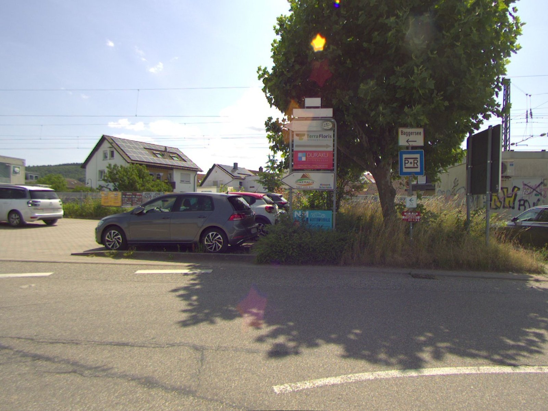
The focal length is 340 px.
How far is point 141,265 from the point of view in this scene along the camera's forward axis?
7.11 m

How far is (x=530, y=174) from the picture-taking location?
537 inches

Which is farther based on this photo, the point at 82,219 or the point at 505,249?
the point at 82,219

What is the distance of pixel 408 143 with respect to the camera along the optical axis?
8024 mm

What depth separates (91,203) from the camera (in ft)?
64.9

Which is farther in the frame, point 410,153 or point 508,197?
point 508,197

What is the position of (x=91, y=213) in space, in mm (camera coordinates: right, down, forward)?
(-10349, 419, 19567)

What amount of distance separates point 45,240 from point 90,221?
707 cm

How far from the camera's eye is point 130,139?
170 ft

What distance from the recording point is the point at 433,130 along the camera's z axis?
323 inches

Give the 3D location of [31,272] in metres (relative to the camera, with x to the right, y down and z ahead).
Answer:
(-4.60, 1.22, 6.58)

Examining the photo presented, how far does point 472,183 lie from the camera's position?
8428 mm

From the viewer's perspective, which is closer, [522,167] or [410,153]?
[410,153]

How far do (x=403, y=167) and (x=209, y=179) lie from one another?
205ft

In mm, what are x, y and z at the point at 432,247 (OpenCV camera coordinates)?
(3628, 919, 7550)

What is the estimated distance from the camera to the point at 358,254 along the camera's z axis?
7.48m

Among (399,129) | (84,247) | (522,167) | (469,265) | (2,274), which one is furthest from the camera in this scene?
(522,167)

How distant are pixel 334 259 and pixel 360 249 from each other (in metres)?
0.80

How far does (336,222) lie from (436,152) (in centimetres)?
354

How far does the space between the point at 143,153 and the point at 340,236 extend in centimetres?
4612

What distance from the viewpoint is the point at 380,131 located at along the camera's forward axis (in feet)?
30.2

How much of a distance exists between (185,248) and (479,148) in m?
7.56

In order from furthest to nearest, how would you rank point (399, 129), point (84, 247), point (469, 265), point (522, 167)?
point (522, 167)
point (84, 247)
point (399, 129)
point (469, 265)
